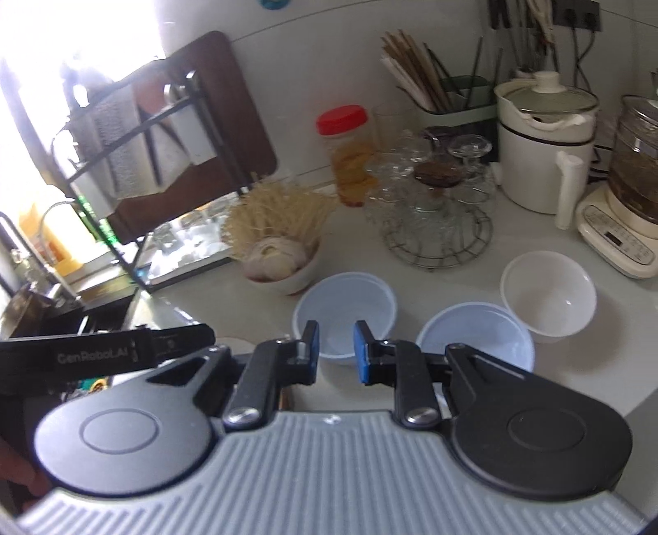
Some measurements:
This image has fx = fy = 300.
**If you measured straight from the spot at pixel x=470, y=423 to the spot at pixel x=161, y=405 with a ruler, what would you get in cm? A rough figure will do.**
7 centimetres.

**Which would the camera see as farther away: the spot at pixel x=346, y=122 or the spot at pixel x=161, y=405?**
The spot at pixel x=346, y=122.

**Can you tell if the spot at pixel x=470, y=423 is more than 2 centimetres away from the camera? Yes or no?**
Yes.

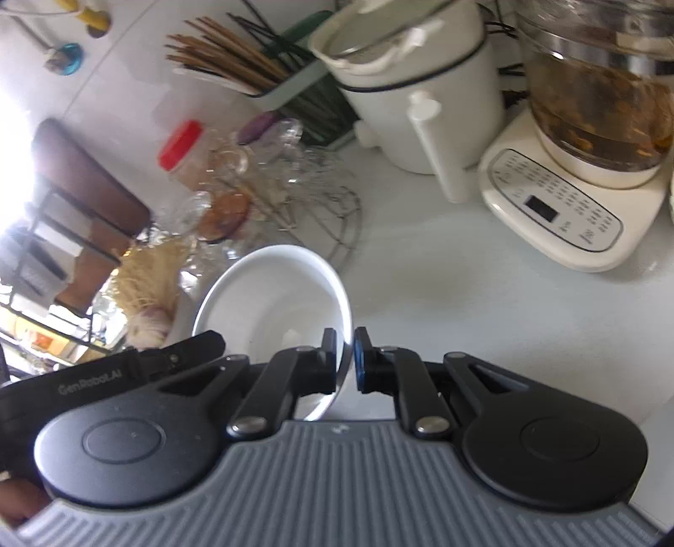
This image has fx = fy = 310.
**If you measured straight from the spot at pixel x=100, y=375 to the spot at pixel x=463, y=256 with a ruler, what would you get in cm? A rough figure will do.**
29 centimetres.

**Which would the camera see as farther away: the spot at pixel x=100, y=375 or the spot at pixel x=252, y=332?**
The spot at pixel x=252, y=332.

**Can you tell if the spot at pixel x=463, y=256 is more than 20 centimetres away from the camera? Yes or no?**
Yes.

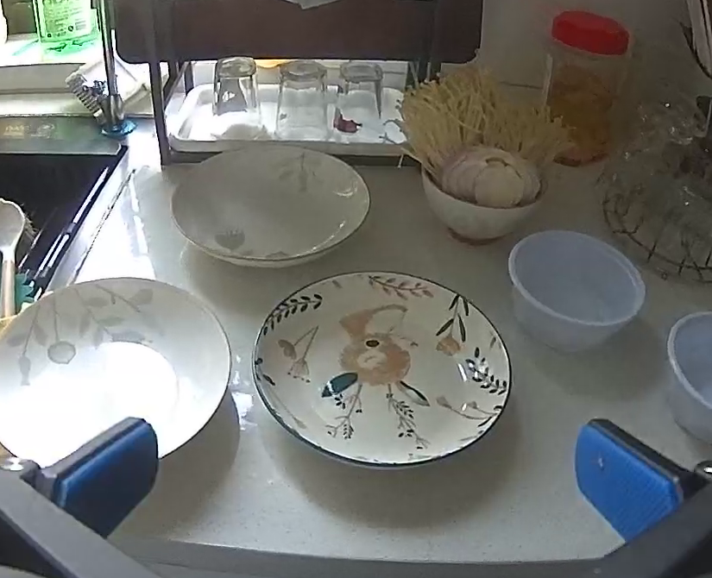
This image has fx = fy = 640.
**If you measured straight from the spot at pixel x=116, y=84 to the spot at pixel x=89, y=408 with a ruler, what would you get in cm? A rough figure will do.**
43 centimetres.

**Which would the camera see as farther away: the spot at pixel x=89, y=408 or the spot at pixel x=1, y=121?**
The spot at pixel x=1, y=121.

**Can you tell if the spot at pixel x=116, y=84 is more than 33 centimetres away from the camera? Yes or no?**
Yes.

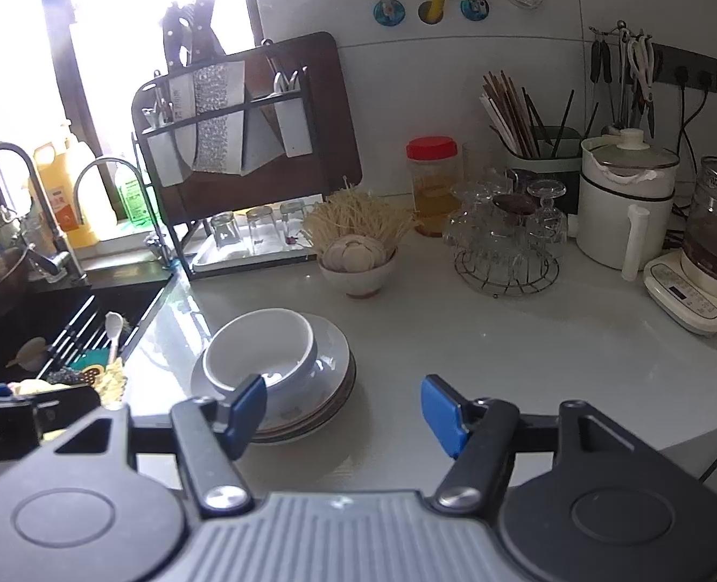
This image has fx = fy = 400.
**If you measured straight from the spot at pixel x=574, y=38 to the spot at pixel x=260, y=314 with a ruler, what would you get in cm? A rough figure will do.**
75 centimetres.

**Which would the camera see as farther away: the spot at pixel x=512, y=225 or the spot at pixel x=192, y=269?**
The spot at pixel x=192, y=269.

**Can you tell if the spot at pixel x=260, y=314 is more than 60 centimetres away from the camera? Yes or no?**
No.

